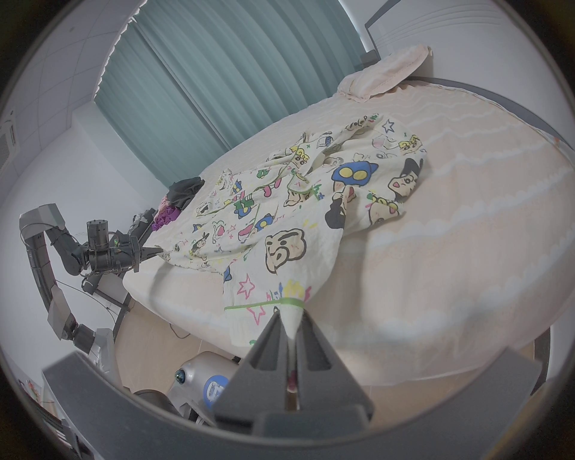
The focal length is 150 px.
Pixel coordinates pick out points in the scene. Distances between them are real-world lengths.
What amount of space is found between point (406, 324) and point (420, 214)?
0.101 metres

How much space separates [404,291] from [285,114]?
1.738 m

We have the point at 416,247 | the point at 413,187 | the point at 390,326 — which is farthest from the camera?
the point at 413,187

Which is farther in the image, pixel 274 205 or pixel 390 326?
pixel 274 205

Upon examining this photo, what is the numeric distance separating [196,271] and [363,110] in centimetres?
61.6

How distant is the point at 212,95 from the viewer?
1207mm

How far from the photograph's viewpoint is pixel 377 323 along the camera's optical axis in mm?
89

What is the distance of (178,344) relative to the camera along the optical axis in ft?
2.335

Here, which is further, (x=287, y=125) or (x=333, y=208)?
(x=287, y=125)

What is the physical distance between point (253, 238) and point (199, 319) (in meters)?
0.143

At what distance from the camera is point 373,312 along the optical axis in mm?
93

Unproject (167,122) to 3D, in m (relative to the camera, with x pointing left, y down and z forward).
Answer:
(1.537, -1.387, 1.423)

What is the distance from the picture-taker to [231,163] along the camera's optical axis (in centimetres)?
80.0

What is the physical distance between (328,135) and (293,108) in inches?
57.29

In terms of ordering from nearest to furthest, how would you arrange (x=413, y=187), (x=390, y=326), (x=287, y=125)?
1. (x=390, y=326)
2. (x=413, y=187)
3. (x=287, y=125)

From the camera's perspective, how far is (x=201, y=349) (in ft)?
2.061

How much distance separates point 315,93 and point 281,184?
1.528 m

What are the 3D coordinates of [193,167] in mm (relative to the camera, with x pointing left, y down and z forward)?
(1361, -921, 1964)

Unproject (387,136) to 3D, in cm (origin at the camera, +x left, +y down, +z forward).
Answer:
(-16.3, -15.2, 19.9)

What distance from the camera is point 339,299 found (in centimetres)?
11.1

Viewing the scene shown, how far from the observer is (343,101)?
1.925 ft

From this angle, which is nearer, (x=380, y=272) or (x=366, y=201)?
(x=380, y=272)

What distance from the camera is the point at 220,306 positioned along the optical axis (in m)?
0.173
